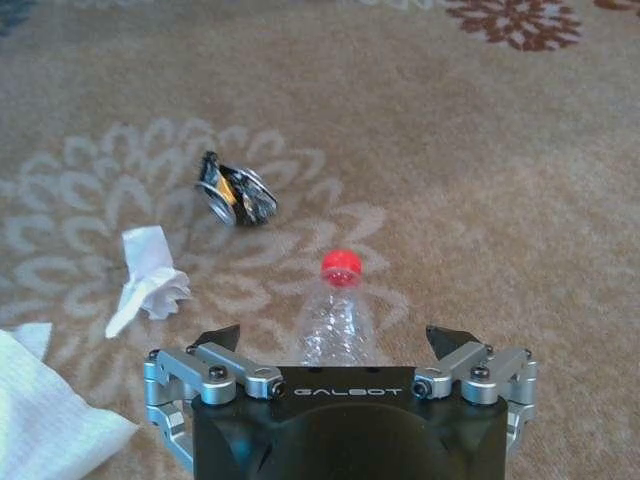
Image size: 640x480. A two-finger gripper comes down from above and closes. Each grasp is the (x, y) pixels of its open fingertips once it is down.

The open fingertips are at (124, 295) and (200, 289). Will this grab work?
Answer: Yes

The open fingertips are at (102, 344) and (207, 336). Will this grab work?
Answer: No

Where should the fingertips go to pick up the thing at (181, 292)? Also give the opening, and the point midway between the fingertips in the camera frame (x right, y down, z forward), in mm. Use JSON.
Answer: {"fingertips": [[112, 313], [191, 260]], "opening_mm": 74, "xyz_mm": [-135, 37, 328]}

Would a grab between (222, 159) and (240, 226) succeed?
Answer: Yes

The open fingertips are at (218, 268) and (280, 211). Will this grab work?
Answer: No

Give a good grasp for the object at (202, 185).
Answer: [[192, 203], [273, 191]]

